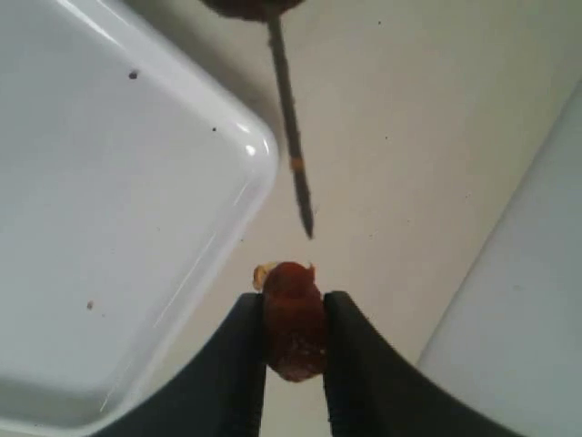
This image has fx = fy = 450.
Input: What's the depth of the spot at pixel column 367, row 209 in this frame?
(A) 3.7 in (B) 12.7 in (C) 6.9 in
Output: B
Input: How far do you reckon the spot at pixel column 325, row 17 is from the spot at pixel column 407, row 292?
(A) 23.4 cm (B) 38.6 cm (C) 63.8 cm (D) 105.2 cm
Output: A
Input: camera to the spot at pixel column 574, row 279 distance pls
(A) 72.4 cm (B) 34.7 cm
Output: B
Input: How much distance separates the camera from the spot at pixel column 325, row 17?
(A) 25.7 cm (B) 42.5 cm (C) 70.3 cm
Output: A
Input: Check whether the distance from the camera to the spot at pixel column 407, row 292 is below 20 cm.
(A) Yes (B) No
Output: B
